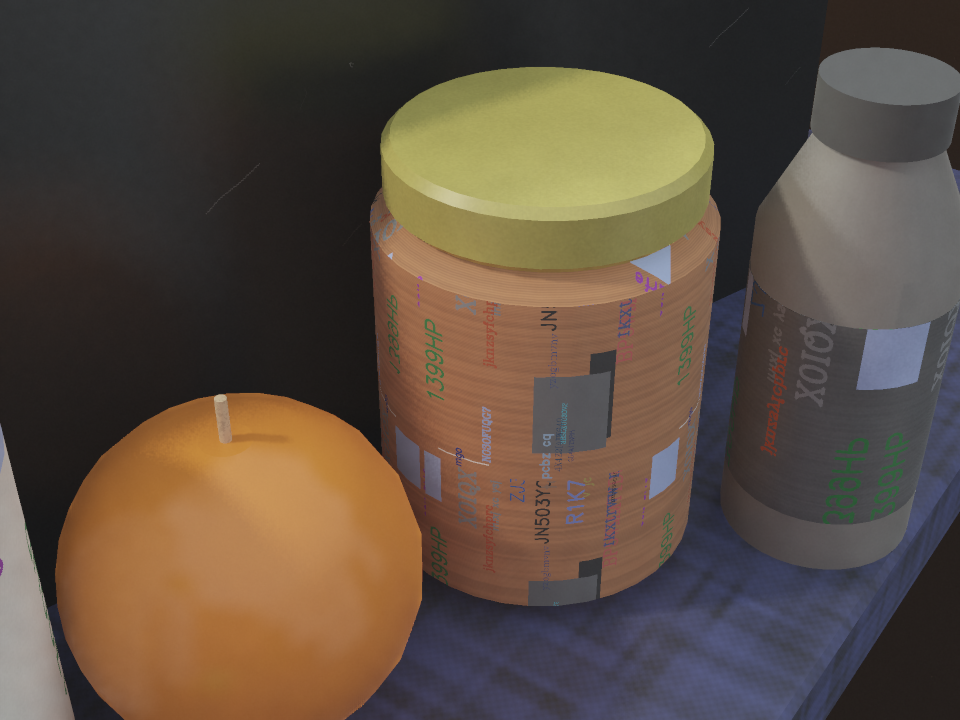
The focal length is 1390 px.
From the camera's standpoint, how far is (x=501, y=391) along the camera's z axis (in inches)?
11.51

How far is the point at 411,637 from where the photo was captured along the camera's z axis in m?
0.327

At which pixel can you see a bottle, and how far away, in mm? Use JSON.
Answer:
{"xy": [848, 316], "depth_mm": 303}

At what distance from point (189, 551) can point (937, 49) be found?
2.147 m

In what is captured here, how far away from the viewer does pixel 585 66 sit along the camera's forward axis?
1.185 feet

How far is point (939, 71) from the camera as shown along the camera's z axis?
29.7 cm

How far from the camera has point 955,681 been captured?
112.8cm

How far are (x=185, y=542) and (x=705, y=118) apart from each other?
0.695 ft

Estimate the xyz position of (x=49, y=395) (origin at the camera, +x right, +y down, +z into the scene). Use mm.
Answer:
(-95, 8, 307)

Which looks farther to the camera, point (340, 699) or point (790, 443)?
point (790, 443)

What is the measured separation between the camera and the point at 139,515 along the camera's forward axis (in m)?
0.265

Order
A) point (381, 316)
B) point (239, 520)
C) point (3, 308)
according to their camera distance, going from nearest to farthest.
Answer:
point (239, 520), point (3, 308), point (381, 316)

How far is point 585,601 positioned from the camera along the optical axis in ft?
1.076

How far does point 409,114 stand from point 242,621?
0.382 ft

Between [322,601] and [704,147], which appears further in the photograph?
[704,147]

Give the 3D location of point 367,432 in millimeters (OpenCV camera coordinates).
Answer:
(-30, 20, 375)

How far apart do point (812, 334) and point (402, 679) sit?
12.1cm

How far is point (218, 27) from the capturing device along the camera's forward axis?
290 mm
